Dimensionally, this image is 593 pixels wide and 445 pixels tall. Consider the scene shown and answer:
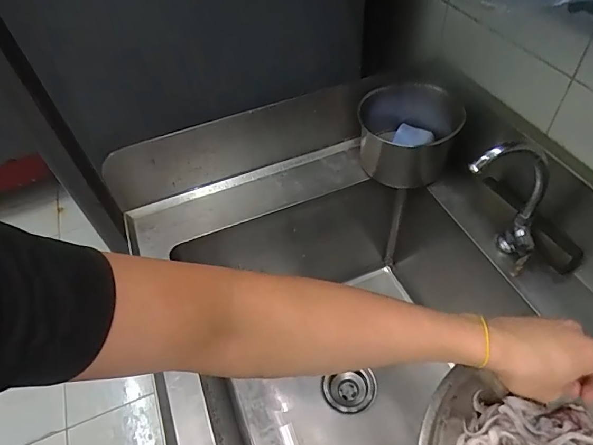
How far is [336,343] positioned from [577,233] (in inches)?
21.33

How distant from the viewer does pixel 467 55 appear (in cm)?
78.8

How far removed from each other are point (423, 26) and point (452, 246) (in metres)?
0.53

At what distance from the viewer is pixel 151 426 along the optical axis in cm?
136.5

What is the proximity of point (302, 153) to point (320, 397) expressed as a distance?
540mm

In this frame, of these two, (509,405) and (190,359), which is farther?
(509,405)

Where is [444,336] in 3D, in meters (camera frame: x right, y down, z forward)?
(0.129, 0.099, 0.363)

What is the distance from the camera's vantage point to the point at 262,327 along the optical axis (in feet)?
1.10

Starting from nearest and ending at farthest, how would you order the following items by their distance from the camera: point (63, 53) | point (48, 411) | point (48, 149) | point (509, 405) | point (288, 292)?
point (288, 292) < point (509, 405) < point (63, 53) < point (48, 149) < point (48, 411)

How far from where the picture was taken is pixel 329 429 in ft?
2.92

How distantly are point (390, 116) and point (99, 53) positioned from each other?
59.6cm

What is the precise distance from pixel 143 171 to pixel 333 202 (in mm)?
377

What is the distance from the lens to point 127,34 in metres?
0.42

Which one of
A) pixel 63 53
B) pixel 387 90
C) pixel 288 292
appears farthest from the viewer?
pixel 387 90

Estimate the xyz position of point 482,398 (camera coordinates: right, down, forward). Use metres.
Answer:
(0.227, 0.215, 0.510)

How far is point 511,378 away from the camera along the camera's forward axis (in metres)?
0.38

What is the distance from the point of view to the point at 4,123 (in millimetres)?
749

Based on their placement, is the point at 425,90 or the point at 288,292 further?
the point at 425,90

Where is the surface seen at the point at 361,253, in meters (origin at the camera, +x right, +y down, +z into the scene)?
(0.160, 0.078, 1.032)

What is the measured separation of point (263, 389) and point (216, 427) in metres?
0.32

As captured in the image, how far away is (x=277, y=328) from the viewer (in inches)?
13.42

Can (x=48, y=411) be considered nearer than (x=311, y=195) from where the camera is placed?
No

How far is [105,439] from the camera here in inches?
53.21
